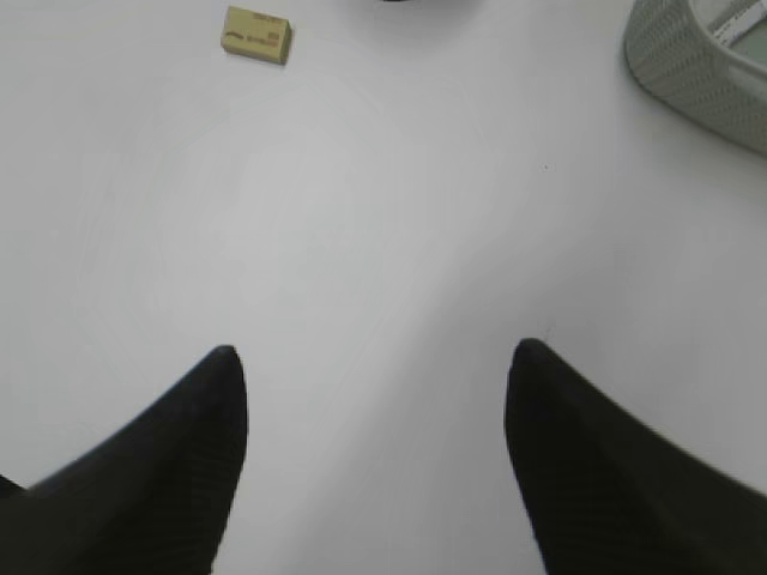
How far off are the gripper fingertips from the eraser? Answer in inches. 9.5
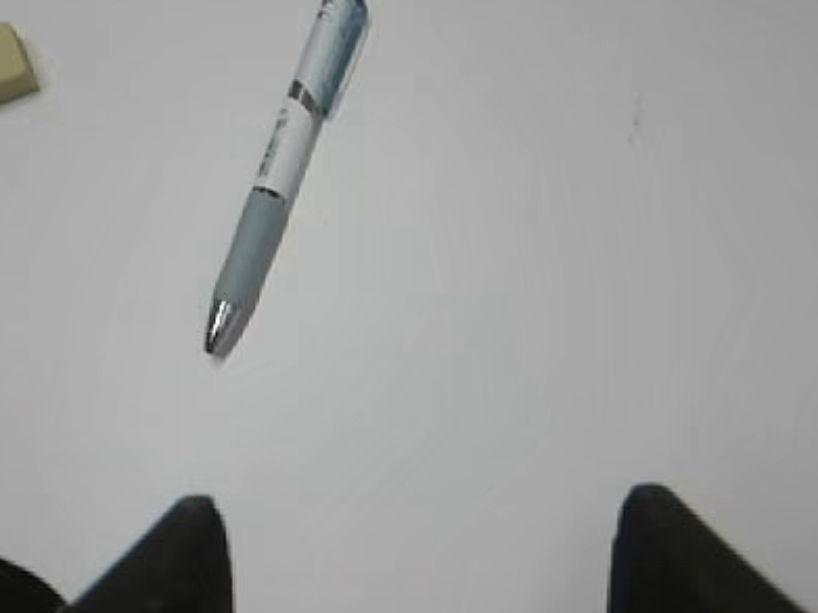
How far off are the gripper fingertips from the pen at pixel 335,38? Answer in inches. 10.0
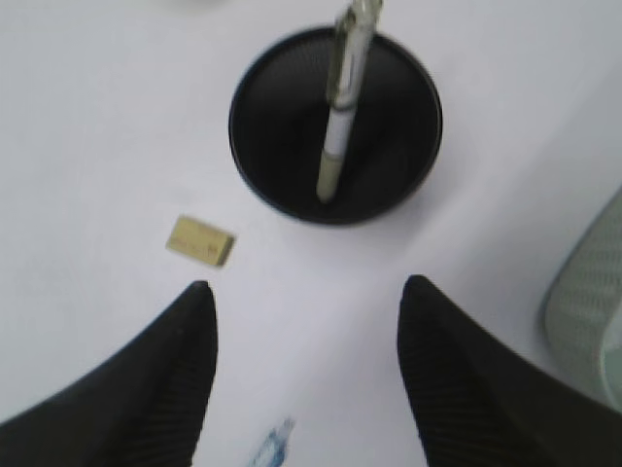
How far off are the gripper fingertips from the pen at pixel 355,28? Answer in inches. 4.2
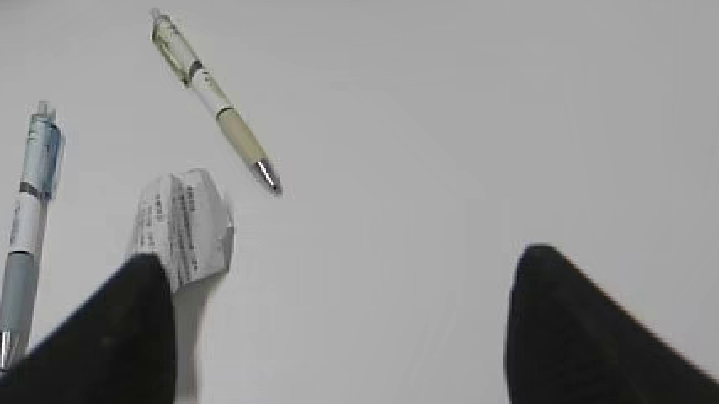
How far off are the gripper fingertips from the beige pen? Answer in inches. 13.6
